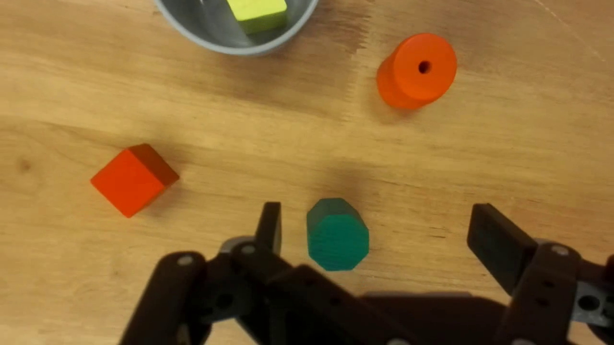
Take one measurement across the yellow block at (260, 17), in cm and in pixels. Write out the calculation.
Physical size ≈ 3.0 cm
Endpoints: (235, 17), (286, 17)
Size in pixels = 286 - 235 = 51 px
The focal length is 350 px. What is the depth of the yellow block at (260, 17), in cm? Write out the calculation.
Depth = focal length * physical size / size in pixels = 350 * 3.0 / 51 = 20.6 cm
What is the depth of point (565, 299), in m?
0.086
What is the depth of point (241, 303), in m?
0.116
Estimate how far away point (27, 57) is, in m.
0.224
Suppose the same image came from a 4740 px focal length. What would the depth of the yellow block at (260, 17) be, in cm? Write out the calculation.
Depth = focal length * physical size / size in pixels = 4740 * 3.0 / 51 = 278.8 cm
